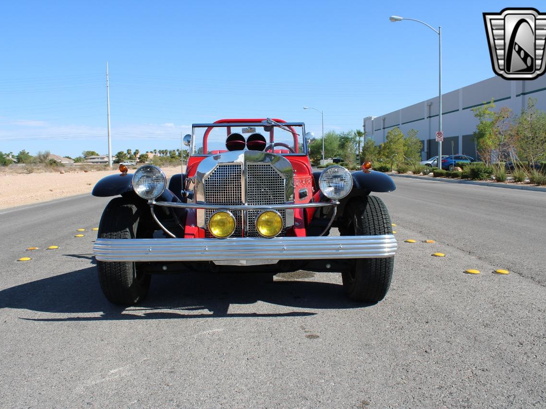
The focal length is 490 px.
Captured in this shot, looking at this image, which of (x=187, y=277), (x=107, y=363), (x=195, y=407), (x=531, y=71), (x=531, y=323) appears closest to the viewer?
(x=195, y=407)

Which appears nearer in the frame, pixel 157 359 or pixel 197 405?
pixel 197 405

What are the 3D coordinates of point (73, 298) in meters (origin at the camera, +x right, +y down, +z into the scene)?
(-1.79, 0.84, 4.39)

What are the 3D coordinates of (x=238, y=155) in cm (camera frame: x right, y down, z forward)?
(-28, -41, 410)

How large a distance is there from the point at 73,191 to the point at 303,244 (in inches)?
897

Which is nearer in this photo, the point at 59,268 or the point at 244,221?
the point at 244,221

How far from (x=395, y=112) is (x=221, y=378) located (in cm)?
7077

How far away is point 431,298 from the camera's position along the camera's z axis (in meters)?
4.23

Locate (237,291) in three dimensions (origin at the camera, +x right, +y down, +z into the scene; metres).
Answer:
(-0.33, 0.81, 4.55)

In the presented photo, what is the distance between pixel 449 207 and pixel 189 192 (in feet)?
29.6

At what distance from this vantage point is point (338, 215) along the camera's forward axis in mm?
4612

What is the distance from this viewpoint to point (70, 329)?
3609 mm

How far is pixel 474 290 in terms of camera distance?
4.45 m

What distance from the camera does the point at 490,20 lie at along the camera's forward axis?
37.7 ft

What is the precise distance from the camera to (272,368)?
2.88m

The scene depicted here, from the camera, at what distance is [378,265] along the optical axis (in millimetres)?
3805

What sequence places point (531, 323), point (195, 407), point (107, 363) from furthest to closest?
point (531, 323)
point (107, 363)
point (195, 407)

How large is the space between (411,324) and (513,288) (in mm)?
1482

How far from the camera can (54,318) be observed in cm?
385

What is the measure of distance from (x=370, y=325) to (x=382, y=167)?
37.8 metres

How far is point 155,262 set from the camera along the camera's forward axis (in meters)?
3.86

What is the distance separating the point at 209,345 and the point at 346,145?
6528 centimetres

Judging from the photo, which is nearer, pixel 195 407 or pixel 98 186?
pixel 195 407
